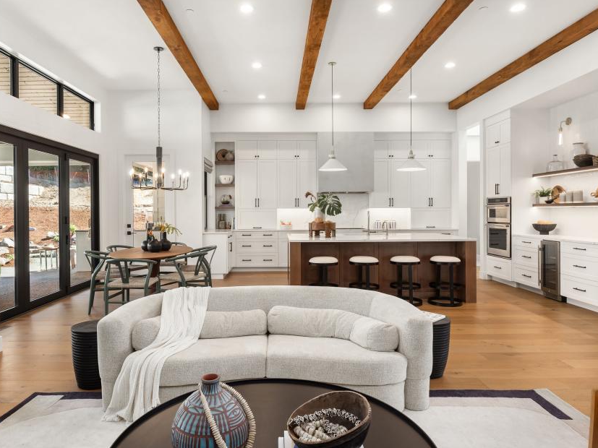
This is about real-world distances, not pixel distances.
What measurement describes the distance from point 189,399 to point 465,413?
1896 millimetres

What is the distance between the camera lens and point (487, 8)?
4.09 metres

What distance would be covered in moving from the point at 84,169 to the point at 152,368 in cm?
475

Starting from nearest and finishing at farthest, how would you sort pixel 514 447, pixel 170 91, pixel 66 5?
pixel 514 447 → pixel 66 5 → pixel 170 91

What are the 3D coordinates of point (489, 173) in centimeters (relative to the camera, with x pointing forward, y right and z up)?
(692, 321, 85)

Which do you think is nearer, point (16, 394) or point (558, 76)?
point (16, 394)

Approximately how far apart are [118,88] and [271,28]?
352 cm

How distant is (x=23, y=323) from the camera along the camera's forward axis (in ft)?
14.0

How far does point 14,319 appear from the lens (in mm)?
4443

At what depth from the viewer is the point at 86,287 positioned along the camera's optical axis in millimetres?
6104

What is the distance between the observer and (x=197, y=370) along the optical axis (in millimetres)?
2336

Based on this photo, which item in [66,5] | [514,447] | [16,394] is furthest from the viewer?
[66,5]

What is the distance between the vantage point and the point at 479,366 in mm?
3240

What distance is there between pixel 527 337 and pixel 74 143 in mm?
6046

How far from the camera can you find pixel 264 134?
8059 millimetres

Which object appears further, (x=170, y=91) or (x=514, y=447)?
(x=170, y=91)

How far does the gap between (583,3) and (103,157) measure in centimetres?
660

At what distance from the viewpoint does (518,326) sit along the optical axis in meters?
4.35

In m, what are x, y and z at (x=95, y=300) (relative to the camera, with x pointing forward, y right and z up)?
(5.26, -2.71, -1.03)

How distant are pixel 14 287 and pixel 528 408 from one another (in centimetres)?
513

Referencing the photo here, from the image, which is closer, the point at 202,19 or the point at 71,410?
the point at 71,410

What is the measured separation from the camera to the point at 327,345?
2588 mm

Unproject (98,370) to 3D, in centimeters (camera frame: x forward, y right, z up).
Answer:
(269, -136, -99)
